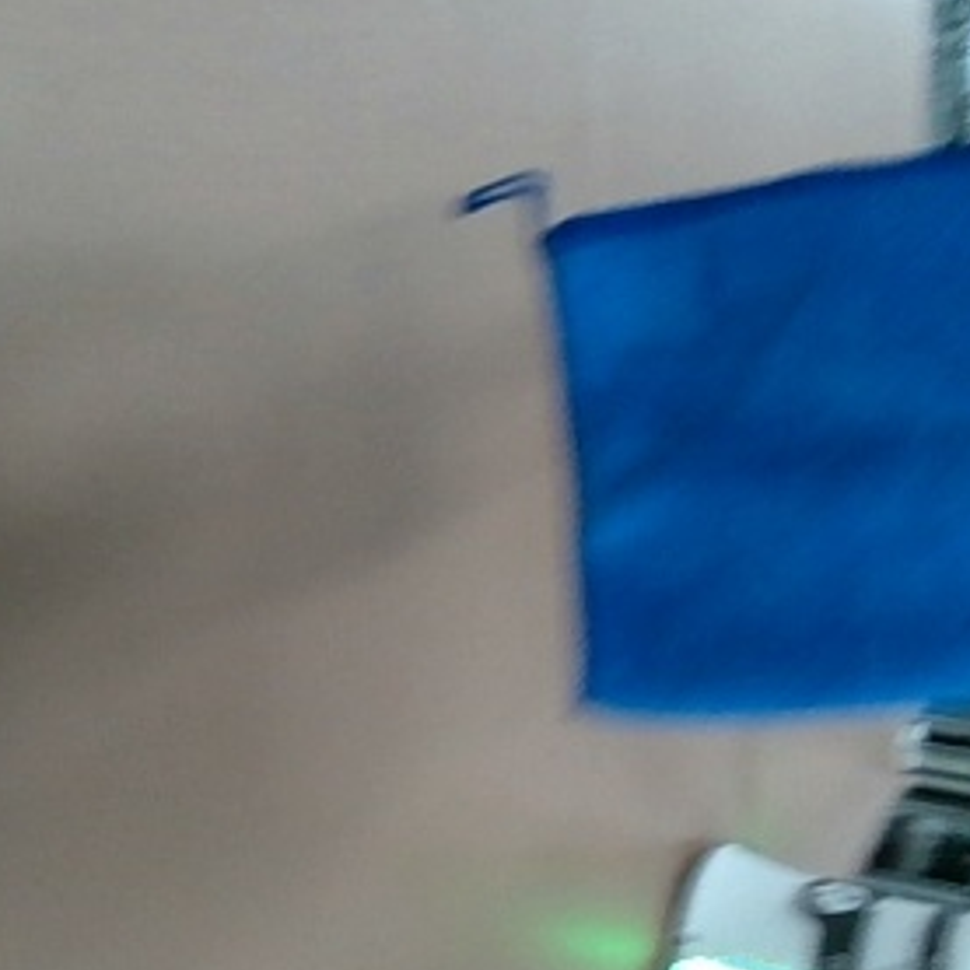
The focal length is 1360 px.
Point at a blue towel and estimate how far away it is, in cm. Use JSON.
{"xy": [849, 509], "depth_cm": 37.5}
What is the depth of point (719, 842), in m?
1.164
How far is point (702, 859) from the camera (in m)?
1.129
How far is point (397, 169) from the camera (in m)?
0.672
